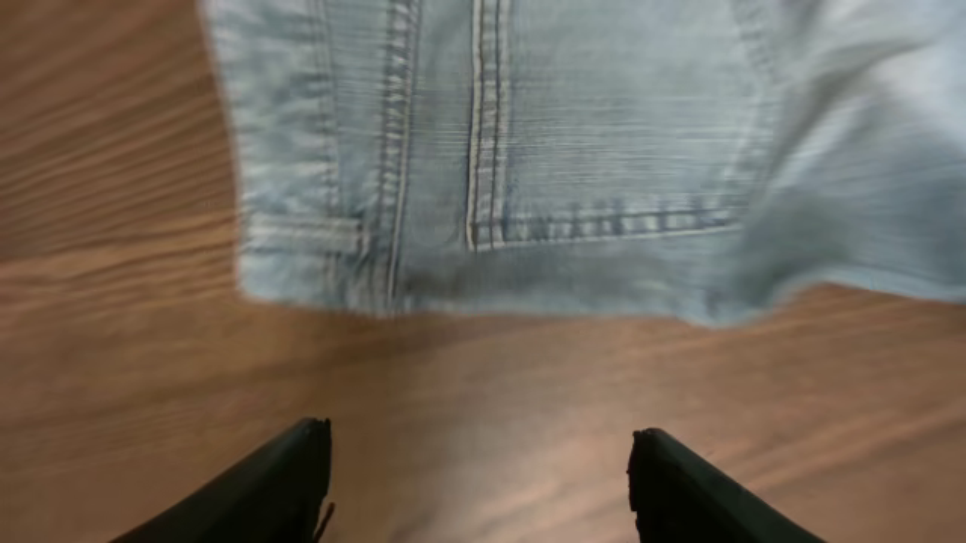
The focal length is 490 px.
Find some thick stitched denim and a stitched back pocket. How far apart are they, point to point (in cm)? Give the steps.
Thick stitched denim: pixel (655, 157), depth ≈ 19.9 cm
Stitched back pocket: pixel (625, 85), depth ≈ 19.5 cm
Gap across the image ≈ 3.1 cm
Depth gap = 19.9 - 19.5 = 0.4 cm
Total distance = √(gap across the image² + depth gap²) = √(3.1² + 0.4²) = 3.1 cm
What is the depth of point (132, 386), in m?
0.23
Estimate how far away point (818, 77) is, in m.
0.20
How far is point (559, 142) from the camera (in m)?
0.19
